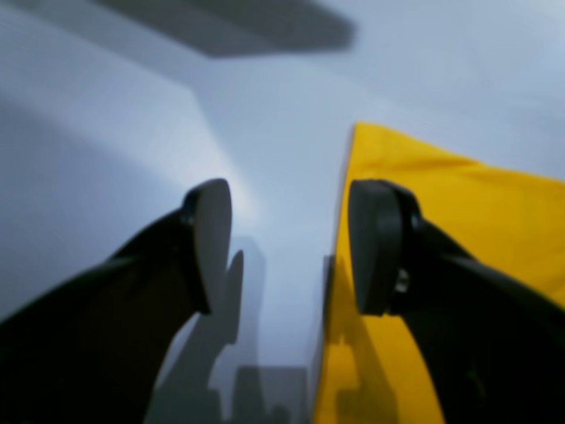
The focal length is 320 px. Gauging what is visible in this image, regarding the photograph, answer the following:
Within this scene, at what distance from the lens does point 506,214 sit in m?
0.20

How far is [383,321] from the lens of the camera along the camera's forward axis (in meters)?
0.18

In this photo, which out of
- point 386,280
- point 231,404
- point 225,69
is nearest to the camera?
point 386,280

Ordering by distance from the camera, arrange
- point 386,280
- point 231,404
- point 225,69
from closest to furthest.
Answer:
point 386,280
point 231,404
point 225,69

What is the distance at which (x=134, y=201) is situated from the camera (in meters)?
0.19

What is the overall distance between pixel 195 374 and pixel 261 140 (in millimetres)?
140

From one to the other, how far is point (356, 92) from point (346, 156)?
0.05m

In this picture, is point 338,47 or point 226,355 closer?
point 226,355

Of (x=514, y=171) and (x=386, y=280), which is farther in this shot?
(x=514, y=171)

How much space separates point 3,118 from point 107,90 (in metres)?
0.06

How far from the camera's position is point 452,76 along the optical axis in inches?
9.32

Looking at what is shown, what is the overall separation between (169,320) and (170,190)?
0.12 metres

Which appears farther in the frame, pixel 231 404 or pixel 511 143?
pixel 511 143

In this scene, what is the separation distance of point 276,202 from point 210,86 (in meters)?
0.09

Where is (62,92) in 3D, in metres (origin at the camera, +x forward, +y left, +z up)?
(0.207, 0.138, 0.075)

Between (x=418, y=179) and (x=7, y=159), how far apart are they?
248mm

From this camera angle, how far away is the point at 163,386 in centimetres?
16.1

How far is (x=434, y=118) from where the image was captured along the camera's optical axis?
22.5cm

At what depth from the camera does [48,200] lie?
7.31 inches

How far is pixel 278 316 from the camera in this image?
176 millimetres

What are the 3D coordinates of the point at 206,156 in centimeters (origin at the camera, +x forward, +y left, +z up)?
(20.2, 4.7, 3.4)

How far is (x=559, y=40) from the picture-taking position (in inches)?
10.16

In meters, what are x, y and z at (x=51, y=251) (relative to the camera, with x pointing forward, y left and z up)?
(0.177, 0.124, -0.022)
